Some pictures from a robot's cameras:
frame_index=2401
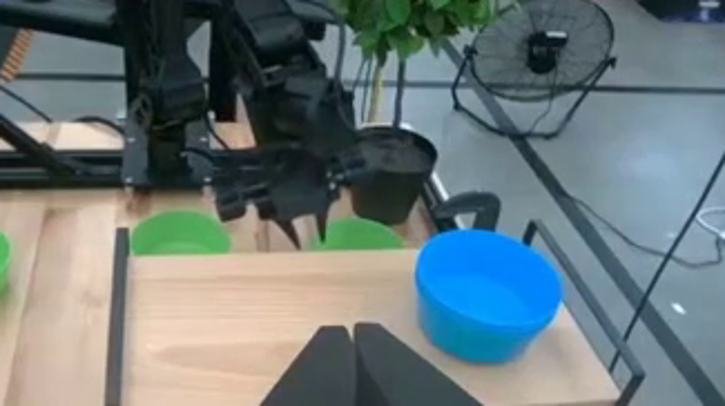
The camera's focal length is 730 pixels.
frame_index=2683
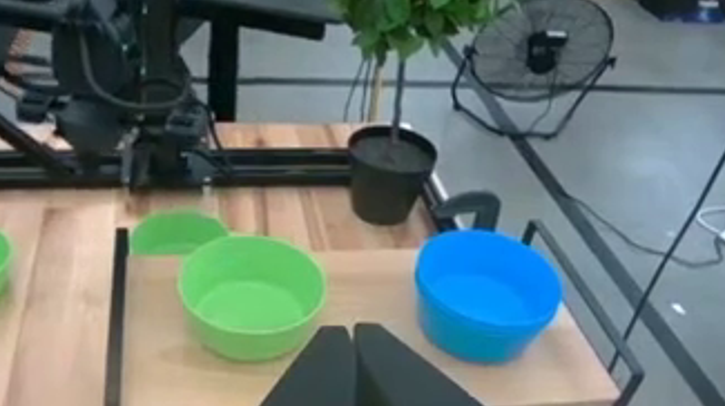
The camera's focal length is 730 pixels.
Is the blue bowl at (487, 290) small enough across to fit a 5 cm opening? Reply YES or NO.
NO.
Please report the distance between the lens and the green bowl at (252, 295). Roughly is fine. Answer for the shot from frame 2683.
62 cm.
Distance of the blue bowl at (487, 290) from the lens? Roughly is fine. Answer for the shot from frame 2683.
63 cm.
